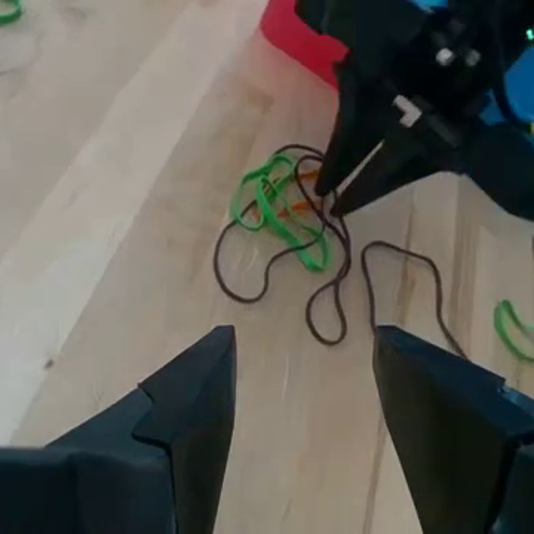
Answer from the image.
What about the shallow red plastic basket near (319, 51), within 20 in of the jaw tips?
yes

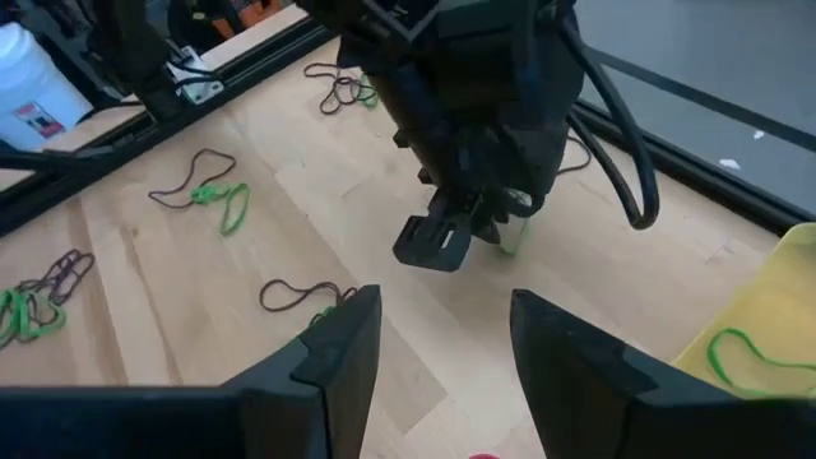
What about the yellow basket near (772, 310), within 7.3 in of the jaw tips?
no

